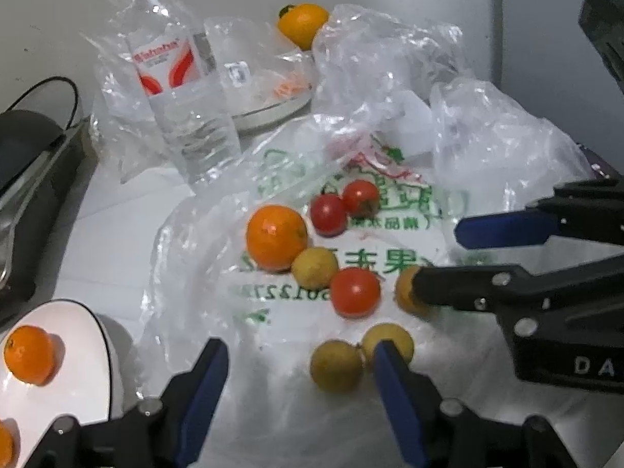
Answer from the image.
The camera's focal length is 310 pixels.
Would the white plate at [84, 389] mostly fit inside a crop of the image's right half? No.
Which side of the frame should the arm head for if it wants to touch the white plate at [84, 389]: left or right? Left.
